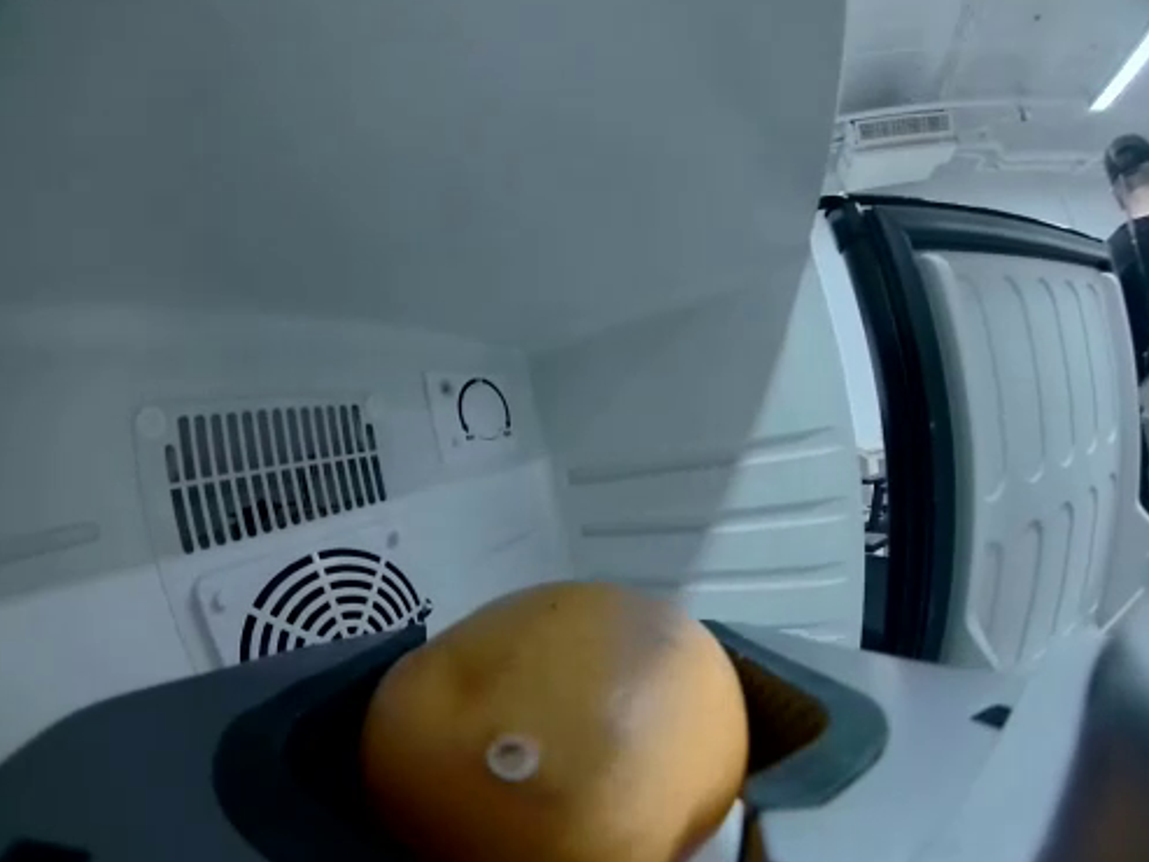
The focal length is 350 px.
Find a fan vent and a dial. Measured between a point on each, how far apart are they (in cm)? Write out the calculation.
Fan vent: at (306, 604), depth ≈ 11.0 cm
Dial: at (483, 413), depth ≈ 21.8 cm
Offset across the image ≈ 9.5 cm
Depth offset = 21.8 − 11.0 = 10.8 cm
Total distance = √(offset across the image² + depth offset²) = √(9.5² + 10.8²) = 14.4 cm
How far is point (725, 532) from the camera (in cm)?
20.6
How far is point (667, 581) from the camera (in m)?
0.229
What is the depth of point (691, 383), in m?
0.204
